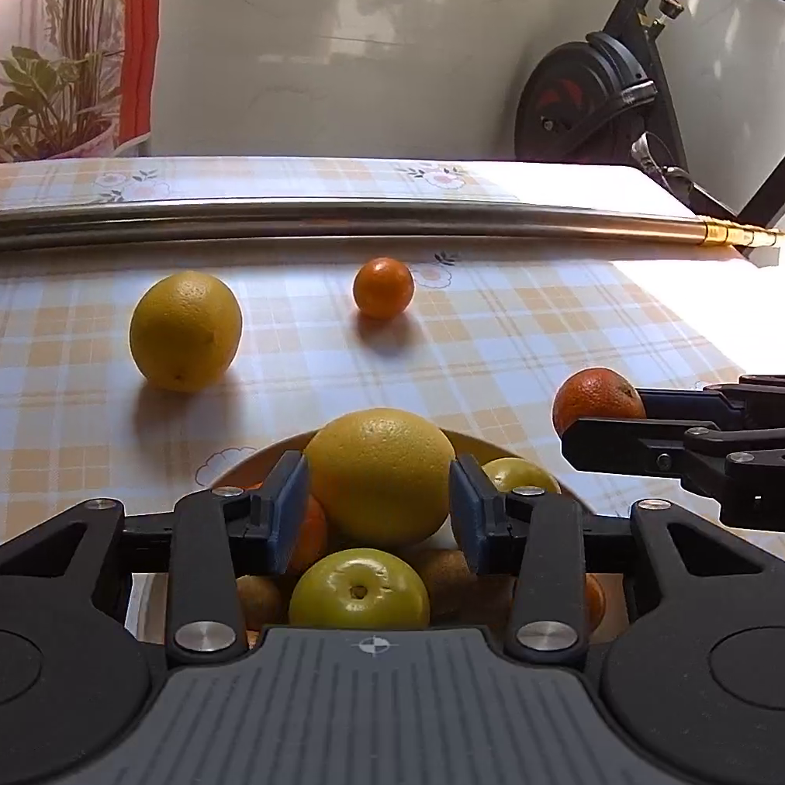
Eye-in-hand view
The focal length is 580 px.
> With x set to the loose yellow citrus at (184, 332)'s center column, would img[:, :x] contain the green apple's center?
no
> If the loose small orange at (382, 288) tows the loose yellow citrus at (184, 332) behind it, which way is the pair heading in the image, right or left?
right
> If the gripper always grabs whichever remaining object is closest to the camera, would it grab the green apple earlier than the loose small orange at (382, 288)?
yes
